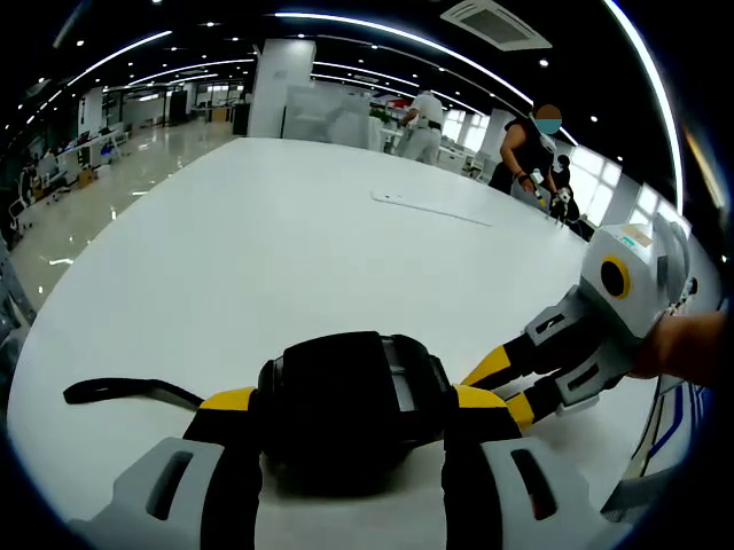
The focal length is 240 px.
How far do you reckon the case at 350,405 is from pixel 555,264?
25.6 in.
Is the case at 350,405 or is pixel 314,257 the farther one from the camera?
Pixel 314,257.
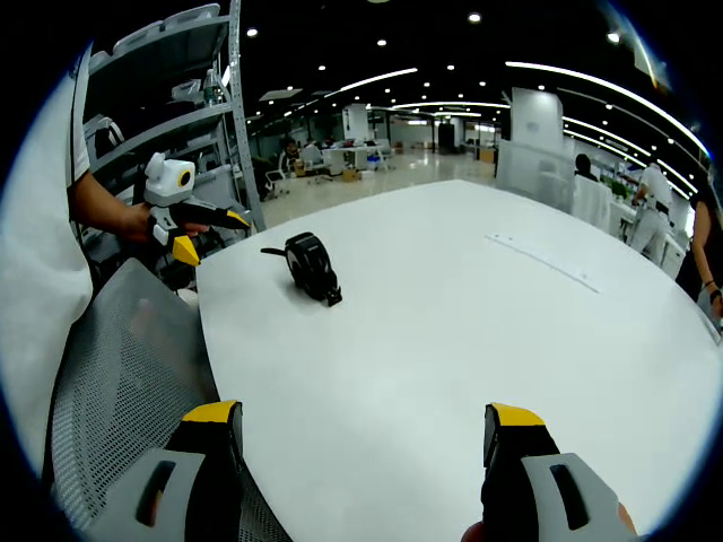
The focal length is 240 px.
How far do you reckon pixel 479,119 is from pixel 353,175?
149.9 in.
Is pixel 406,132 or is pixel 543,237 the farther one from the camera?
Pixel 406,132.
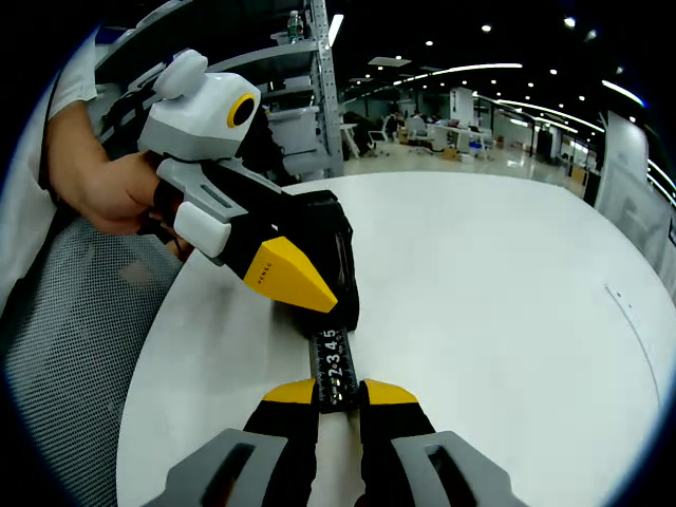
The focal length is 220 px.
How far do you reckon the blade at 333,368 is from pixel 456,295?
5.2 in.
Is the blade at 333,368 or is pixel 418,293 the farther one from the camera?
Pixel 418,293.
